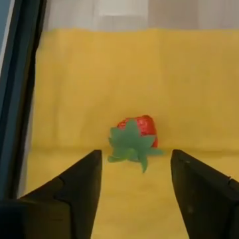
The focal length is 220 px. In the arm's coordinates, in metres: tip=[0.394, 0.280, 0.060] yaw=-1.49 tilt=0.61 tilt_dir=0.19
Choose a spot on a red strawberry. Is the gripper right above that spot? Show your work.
Red strawberry: at (137, 138)
Going straight down, the gripper lands at: (136, 167)
Offset right in the image ≈ 0.000 m
Offset up in the image ≈ 0.018 m
Image right, in the arm's axes = (cos(yaw), sin(yaw)) = (cos(-1.49), sin(-1.49)) = (0.081, -0.997)
Image up, in the arm's axes = (-sin(yaw), cos(yaw)) = (0.997, 0.081)
Move = offset right × image right + offset up × image up = 0.000 × (0.081, -0.997) + 0.018 × (0.997, 0.081) = (0.018, 0.001) m
Goal = tip + move = (0.394, 0.280) + (0.018, 0.001) = (0.412, 0.281) m
Length of the move = √(0.018² + 0.001²) = 0.018 m
Lined up (within 0.02 m)? 0.018 < 0.02, so yes
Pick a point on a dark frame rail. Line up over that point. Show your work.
Dark frame rail: at (12, 99)
Going straight down, the gripper lands at: (136, 167)
Offset right in the image ≈ -0.100 m
Offset up in the image ≈ 0.053 m
Image right, in the arm's axes = (cos(yaw), sin(yaw)) = (cos(-1.49), sin(-1.49)) = (0.081, -0.997)
Image up, in the arm's axes = (-sin(yaw), cos(yaw)) = (0.997, 0.081)
Move = offset right × image right + offset up × image up = -0.100 × (0.081, -0.997) + 0.053 × (0.997, 0.081) = (0.045, 0.104) m
Goal = tip + move = (0.394, 0.280) + (0.045, 0.104) = (0.439, 0.384) m
Length of the move = √(0.045² + 0.104²) = 0.113 m
Lined up to begin with (within 0.02 m)? 0.113 ≥ 0.02, so no
